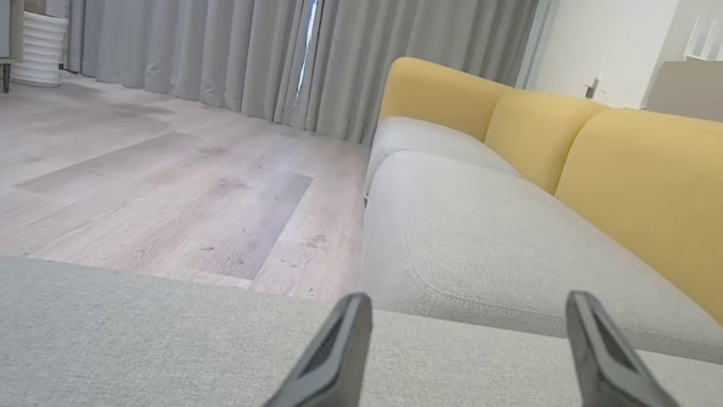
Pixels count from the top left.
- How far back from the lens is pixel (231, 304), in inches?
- 16.3 in or so.
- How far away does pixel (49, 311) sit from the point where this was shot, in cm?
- The depth is 35.8 cm.
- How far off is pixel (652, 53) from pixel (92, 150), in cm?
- 215.0 cm or so.
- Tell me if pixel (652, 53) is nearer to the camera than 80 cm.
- no
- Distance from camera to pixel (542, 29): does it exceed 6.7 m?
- no
